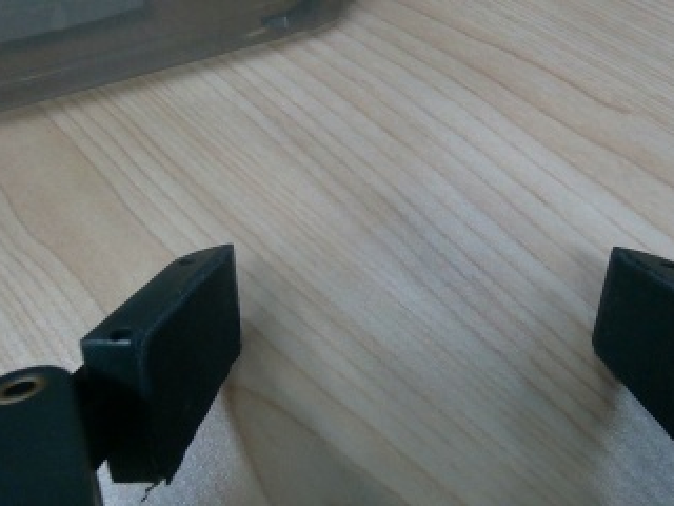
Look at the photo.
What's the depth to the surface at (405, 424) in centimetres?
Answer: 9.2
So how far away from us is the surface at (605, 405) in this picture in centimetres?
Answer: 9.1
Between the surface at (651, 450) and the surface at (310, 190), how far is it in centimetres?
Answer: 9.6
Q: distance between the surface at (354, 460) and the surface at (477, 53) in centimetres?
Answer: 12.4
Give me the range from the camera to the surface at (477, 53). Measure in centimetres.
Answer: 14.2
